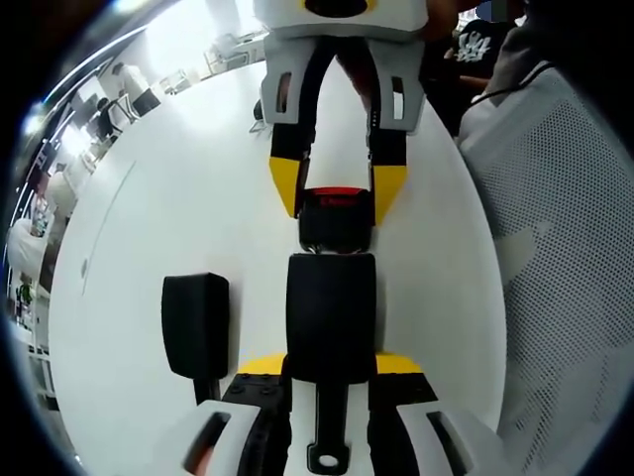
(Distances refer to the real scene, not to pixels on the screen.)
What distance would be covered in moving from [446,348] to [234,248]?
17.0cm

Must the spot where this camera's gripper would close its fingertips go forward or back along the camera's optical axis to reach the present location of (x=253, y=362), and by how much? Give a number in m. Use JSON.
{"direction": "back", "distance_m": 0.028}

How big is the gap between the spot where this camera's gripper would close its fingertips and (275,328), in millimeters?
39

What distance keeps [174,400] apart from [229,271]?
0.415ft

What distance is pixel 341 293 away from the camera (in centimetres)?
10.3

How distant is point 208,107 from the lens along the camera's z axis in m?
0.27

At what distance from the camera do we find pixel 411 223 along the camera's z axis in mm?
148

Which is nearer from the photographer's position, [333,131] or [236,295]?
[236,295]

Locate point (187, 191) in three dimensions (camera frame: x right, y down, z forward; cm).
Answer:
(-14.7, -6.4, 18.3)

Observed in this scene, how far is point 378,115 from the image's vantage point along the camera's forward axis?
103 millimetres

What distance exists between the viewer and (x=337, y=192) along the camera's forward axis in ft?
0.45

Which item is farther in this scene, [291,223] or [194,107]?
[194,107]

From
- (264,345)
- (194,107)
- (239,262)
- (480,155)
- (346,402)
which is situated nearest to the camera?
(346,402)

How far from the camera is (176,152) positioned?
0.22 metres

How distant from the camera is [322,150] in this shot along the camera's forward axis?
0.18 metres

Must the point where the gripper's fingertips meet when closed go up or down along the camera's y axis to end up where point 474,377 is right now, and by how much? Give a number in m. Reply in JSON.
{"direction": "down", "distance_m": 0.030}

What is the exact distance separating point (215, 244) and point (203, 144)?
16.3cm

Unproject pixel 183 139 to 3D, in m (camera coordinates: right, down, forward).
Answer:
(-0.216, -0.171, 0.232)

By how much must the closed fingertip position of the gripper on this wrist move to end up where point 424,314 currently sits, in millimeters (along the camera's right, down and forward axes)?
(62, -17, 8)

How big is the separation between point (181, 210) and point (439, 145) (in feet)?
0.91

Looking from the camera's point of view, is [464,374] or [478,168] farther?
[478,168]

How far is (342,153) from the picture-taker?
181 mm

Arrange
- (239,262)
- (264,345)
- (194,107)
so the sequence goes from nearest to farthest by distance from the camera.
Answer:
(264,345) < (239,262) < (194,107)

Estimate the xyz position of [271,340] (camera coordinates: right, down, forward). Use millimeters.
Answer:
(-35, 58, 125)

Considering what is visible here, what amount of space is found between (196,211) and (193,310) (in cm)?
10.5

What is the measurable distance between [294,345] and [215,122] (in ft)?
1.02

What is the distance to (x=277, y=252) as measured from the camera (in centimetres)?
14.8
